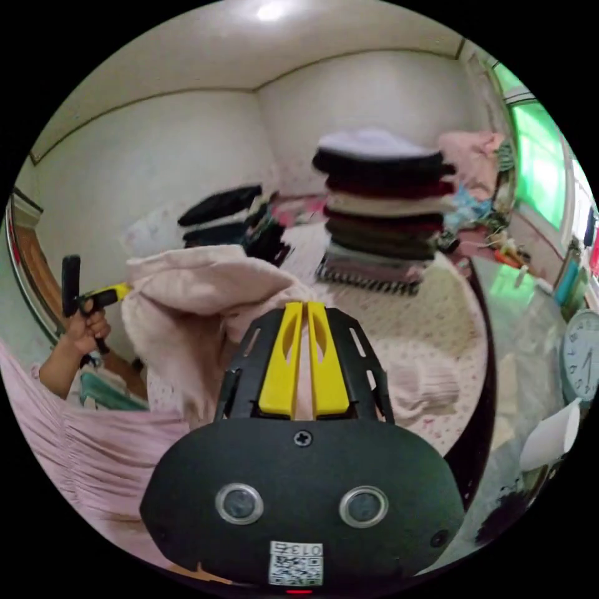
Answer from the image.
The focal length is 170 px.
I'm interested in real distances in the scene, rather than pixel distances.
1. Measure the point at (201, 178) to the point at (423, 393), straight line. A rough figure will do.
266 centimetres.
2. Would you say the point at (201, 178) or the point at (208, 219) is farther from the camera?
The point at (201, 178).
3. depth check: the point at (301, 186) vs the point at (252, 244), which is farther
The point at (301, 186).
